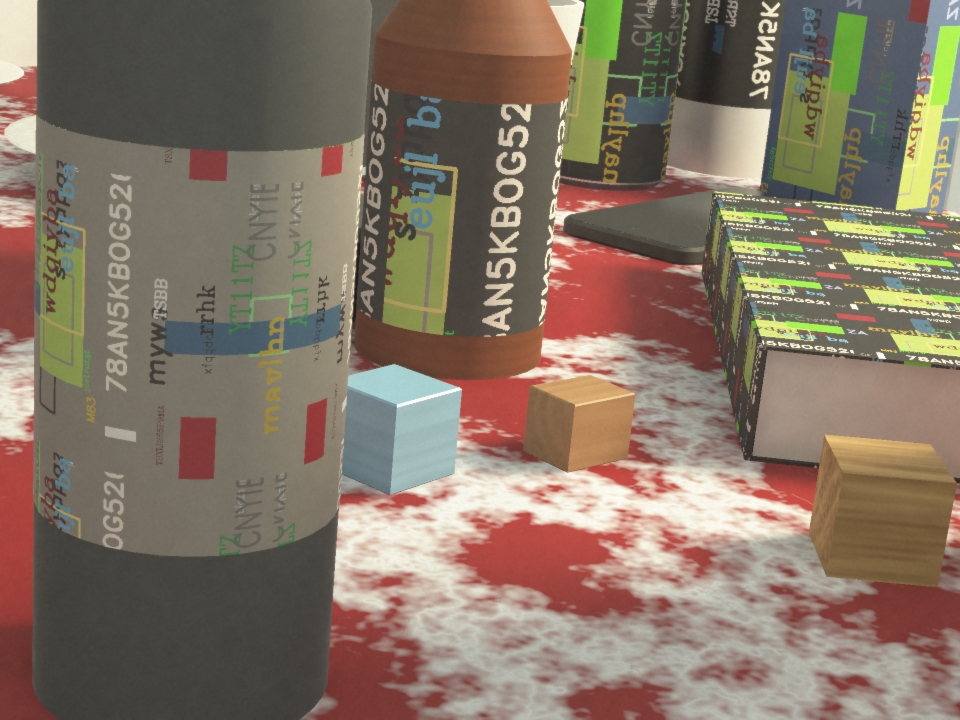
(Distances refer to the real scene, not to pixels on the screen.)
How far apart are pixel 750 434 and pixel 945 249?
0.610 ft

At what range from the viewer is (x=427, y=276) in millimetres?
533

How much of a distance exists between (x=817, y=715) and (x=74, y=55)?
0.20 metres

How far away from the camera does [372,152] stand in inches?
21.25

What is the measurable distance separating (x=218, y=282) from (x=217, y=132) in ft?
0.09

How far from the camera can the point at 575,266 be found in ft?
2.32

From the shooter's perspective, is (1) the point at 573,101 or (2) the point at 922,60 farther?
(1) the point at 573,101

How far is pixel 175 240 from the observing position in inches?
11.11

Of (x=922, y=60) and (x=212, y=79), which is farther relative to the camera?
(x=922, y=60)

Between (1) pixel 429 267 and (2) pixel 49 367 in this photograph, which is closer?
(2) pixel 49 367

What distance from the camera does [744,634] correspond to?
0.38 m

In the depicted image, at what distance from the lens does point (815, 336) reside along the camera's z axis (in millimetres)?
497

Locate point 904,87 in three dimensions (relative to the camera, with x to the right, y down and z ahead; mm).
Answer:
(209, -134, 810)

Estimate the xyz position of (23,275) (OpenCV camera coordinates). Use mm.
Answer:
(-171, -32, 617)

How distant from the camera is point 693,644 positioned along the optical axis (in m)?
0.37

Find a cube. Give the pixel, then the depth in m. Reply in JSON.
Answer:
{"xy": [399, 429], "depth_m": 0.437}

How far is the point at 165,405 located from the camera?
0.29 metres

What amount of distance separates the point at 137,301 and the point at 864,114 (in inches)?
24.04
